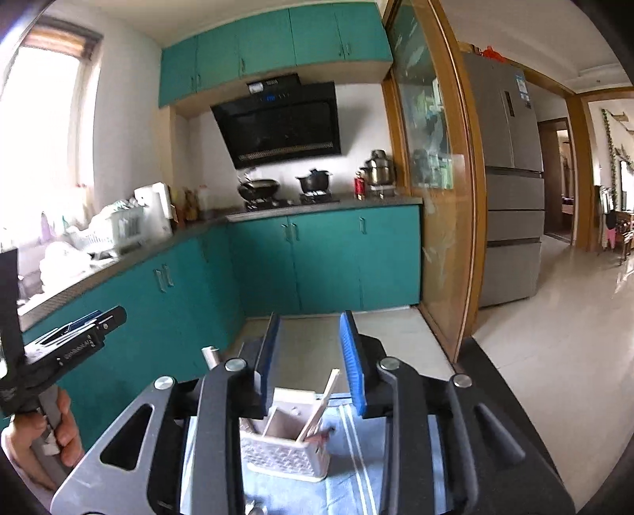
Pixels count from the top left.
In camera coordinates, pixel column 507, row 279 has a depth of 136.2 cm.
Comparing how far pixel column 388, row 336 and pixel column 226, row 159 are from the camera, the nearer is pixel column 388, row 336.
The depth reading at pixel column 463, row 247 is 97.1 cm.
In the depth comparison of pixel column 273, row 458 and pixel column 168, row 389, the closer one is pixel column 168, row 389.
